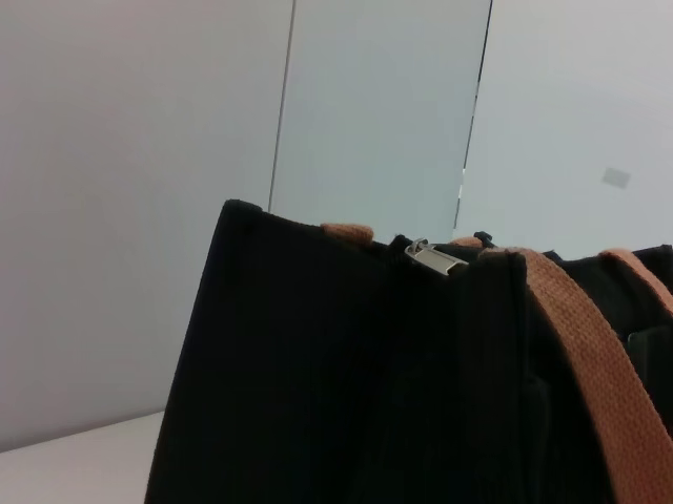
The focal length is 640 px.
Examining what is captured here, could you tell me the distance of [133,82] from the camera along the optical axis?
0.45 meters

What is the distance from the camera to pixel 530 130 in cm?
86.7

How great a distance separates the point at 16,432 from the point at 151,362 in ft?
0.37

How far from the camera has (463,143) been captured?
893 mm

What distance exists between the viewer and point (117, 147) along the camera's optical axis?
1.483ft

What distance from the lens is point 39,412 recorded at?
1.480 ft

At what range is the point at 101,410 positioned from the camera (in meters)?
0.49

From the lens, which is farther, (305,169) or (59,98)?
(305,169)

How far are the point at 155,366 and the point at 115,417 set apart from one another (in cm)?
4.8

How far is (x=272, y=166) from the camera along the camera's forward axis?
583 mm

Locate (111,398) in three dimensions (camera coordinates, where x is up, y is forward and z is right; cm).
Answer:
(-11.1, 49.7, -16.7)

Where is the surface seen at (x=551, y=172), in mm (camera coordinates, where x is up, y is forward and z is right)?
(110, 855, 294)

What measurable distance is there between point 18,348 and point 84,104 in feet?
0.55

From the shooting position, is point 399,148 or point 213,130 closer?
point 213,130

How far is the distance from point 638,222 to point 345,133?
1.318 feet

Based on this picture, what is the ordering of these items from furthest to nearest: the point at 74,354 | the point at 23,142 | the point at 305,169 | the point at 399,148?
the point at 399,148, the point at 305,169, the point at 74,354, the point at 23,142

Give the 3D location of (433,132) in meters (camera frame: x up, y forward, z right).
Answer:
(0.156, 0.815, 0.132)

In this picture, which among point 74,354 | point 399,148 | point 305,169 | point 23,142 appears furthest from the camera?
point 399,148

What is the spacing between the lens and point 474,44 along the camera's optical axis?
860 mm

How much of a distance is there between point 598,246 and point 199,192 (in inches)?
21.53

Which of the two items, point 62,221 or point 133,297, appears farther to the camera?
point 133,297

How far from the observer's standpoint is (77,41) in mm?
412

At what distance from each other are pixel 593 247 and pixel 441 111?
0.26 m
